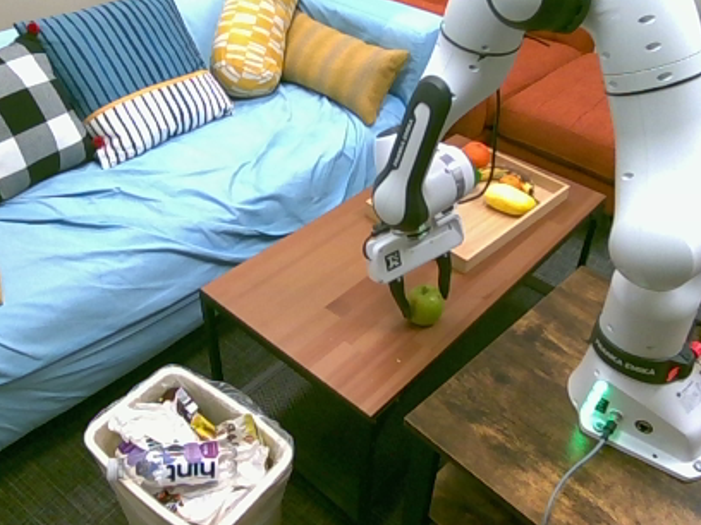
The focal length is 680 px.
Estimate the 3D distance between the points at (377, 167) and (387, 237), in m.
0.125
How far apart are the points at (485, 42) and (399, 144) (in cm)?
19.2
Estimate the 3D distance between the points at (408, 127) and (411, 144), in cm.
2.5
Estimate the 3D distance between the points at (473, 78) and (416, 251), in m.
0.384
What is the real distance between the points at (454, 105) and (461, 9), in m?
0.125
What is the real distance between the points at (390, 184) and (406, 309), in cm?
30.8
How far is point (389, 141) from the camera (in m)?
1.114
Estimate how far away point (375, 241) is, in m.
1.170
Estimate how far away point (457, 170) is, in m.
1.064
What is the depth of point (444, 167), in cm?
105.5
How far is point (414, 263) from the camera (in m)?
1.208
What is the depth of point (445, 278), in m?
1.265
